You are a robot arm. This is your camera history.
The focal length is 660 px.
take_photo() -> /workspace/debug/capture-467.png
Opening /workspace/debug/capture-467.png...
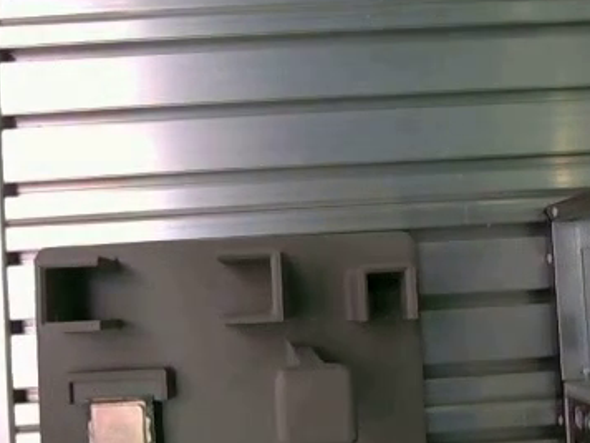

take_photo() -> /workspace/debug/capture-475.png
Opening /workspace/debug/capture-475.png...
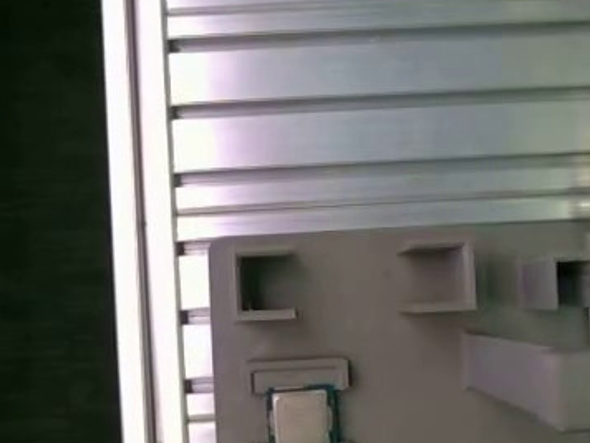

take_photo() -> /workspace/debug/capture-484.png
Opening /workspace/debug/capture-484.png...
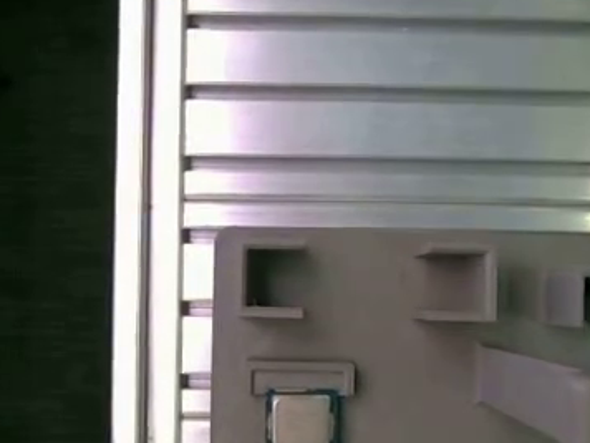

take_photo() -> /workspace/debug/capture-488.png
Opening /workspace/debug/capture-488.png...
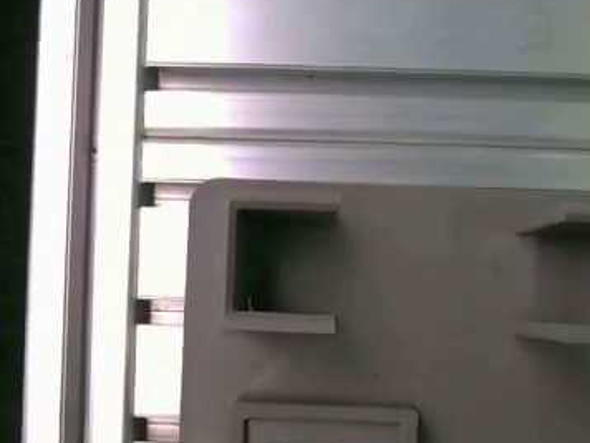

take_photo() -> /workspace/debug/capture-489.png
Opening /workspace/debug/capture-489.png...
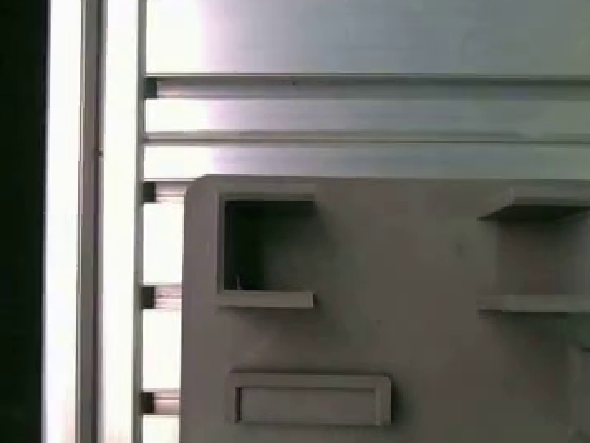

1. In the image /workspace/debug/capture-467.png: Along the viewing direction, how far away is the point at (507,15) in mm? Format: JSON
{"value_mm": 403}
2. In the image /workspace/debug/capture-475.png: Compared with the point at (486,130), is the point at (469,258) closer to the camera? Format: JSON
{"value": true}
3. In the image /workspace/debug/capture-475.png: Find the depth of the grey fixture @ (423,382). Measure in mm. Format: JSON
{"value_mm": 369}
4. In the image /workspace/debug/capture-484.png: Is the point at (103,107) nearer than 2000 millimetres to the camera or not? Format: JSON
{"value": true}
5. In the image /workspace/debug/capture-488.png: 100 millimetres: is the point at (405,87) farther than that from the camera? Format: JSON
{"value": true}
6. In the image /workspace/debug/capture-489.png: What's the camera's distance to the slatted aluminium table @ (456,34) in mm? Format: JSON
{"value_mm": 256}
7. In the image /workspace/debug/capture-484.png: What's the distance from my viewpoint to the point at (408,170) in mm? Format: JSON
{"value_mm": 369}
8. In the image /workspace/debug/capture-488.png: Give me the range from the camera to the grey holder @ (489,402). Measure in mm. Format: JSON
{"value_mm": 209}
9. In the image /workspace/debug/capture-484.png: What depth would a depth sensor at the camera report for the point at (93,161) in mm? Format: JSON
{"value_mm": 1223}
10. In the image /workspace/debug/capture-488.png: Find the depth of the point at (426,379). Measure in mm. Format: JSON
{"value_mm": 210}
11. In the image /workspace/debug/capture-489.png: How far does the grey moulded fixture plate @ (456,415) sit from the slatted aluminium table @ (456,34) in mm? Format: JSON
{"value_mm": 143}
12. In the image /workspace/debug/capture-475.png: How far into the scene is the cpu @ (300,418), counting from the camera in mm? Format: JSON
{"value_mm": 352}
